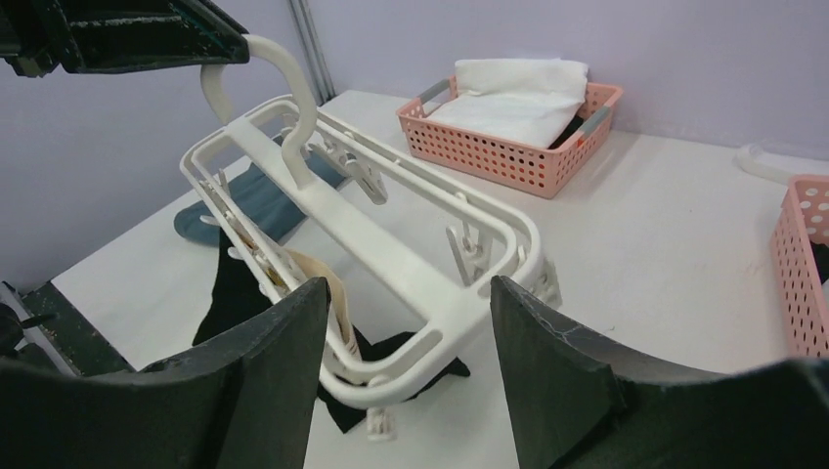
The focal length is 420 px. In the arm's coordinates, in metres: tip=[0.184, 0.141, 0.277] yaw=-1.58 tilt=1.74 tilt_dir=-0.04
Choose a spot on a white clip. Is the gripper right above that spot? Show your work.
White clip: pixel (473, 253)
Going straight down, the gripper lands at: (429, 366)
Gap right in the picture ~ 0.027 m
Gap up in the picture ~ 0.091 m
Picture right, in the arm's axes = (cos(yaw), sin(yaw)) = (cos(-1.58), sin(-1.58)) = (-0.009, -1.000)
Picture up, in the arm's axes = (-sin(yaw), cos(yaw)) = (1.000, -0.009)
Move = gap right * picture right + gap up * picture up = 0.027 * (-0.009, -1.000) + 0.091 * (1.000, -0.009) = (0.091, -0.028) m
Target = tip + move = (0.184, 0.141) + (0.091, -0.028) = (0.275, 0.113) m
Distance to move = sqrt(0.091**2 + (-0.028)**2) = 0.095 m
Lined up (within 0.02 m)? 0.095 >= 0.02, so no
